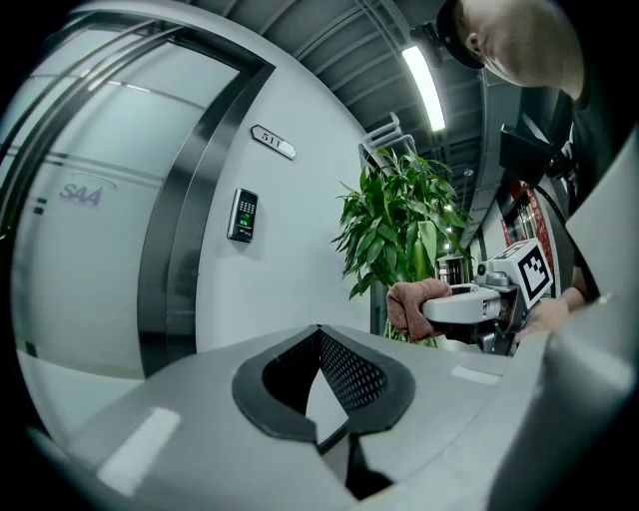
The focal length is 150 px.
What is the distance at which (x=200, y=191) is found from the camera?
37.1 cm

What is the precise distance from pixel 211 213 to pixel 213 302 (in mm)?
290

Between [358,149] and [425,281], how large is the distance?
181.9 centimetres

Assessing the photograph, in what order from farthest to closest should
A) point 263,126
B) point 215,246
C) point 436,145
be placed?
point 436,145, point 263,126, point 215,246

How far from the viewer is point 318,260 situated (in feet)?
2.481

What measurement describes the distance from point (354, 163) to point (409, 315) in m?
1.520

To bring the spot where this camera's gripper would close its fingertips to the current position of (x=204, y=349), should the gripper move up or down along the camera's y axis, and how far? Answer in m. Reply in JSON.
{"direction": "down", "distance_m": 0.236}

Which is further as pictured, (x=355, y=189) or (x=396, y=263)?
(x=355, y=189)

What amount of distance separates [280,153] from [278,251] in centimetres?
50.5

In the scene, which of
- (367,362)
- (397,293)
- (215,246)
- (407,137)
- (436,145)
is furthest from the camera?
(436,145)

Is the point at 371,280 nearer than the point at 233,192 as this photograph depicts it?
No

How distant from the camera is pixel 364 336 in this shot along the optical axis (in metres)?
0.089

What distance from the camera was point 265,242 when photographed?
0.560 metres

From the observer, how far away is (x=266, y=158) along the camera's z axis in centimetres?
60.4

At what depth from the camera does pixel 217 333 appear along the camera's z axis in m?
0.384

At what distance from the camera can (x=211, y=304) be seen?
391mm

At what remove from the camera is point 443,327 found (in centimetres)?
14.8

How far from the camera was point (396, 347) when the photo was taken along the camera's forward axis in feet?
0.233

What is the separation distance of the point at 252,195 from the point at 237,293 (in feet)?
1.164

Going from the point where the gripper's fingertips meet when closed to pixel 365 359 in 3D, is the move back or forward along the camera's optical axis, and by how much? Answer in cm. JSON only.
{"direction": "back", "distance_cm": 4.8}

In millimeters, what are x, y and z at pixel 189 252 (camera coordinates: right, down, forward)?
(-363, -7, 341)

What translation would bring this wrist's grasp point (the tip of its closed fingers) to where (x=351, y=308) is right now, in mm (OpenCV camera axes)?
(195, 297, 815)

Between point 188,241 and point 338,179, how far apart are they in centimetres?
99.7

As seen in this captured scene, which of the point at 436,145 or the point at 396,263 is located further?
the point at 436,145

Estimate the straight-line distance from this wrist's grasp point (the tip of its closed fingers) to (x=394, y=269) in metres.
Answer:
0.448

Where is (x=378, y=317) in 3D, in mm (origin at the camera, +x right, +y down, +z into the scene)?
(528, 572, 1248)

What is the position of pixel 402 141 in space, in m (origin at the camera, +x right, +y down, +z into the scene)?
(1.174, -1.615, 1.686)
